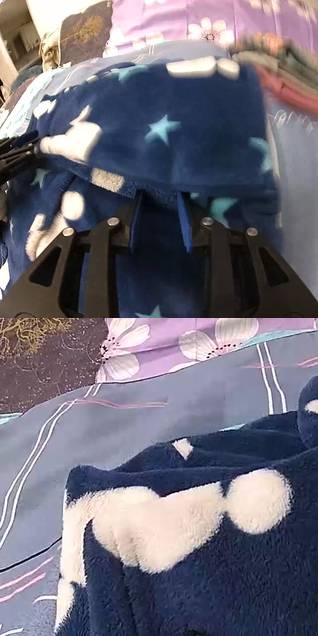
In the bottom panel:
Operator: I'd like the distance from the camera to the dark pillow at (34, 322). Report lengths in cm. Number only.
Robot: 85.4
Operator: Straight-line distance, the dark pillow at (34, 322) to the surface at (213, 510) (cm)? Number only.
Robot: 92.5
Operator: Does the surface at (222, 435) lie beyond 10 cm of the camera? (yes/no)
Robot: Yes.
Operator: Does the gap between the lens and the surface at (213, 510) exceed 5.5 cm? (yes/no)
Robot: Yes.
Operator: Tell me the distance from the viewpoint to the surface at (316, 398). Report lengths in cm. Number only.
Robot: 20.1
